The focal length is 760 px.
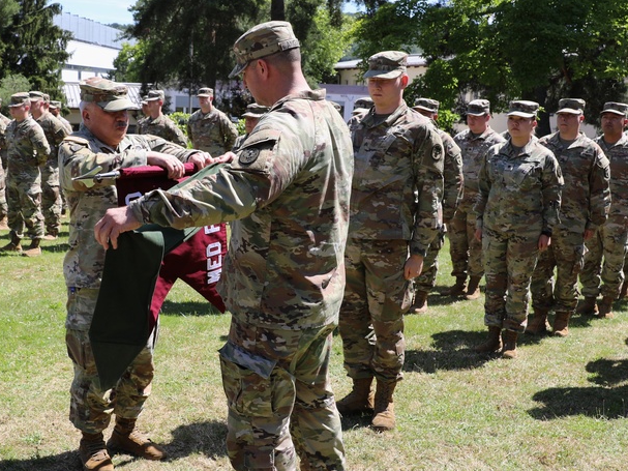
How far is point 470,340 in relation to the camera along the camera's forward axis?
797cm

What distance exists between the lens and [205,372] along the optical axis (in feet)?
21.6

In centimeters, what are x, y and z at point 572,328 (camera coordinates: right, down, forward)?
(293, 105, 861)

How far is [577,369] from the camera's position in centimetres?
712

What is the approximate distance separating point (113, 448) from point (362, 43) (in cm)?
2028

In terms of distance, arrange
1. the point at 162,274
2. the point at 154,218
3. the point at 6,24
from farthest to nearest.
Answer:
1. the point at 6,24
2. the point at 162,274
3. the point at 154,218

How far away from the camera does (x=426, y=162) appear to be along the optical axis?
17.7ft

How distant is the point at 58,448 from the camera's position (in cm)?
503

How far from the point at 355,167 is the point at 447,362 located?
2.55 meters

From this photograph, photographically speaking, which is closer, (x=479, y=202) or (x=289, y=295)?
(x=289, y=295)

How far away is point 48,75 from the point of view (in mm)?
32495

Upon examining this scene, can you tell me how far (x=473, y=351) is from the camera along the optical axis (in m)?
7.56

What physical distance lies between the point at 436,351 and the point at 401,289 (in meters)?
2.32

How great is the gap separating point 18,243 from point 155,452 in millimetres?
8593

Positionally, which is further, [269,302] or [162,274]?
[162,274]

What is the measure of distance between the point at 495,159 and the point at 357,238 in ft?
8.92

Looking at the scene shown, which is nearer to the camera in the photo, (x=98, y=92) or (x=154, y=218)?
(x=154, y=218)

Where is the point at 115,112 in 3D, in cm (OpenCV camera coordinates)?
(-114, -71, 440)

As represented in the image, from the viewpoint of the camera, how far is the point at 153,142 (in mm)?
4976

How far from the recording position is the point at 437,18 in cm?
2189

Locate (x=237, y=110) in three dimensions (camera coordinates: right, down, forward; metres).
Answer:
(-2.81, -4.60, 28.16)

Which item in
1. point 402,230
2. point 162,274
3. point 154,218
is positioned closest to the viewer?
point 154,218

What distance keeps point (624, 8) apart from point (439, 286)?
1426cm
